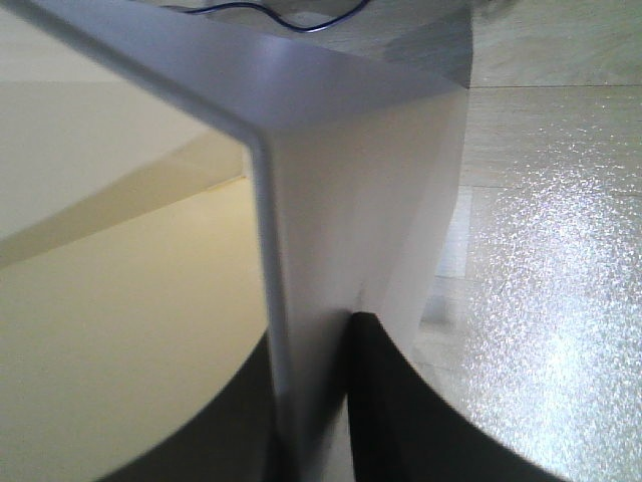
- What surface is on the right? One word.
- Floor
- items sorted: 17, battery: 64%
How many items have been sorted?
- 17 items have been sorted.
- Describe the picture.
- A close-up shows the rim and corner of a pale, open container with black gripper fingers at its edge, beside a shiny grey surface with a dark cable at the top.
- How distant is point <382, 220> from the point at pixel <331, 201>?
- 49 millimetres
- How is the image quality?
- Soft and slightly blurry.
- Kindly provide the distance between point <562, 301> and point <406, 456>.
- 641 millimetres
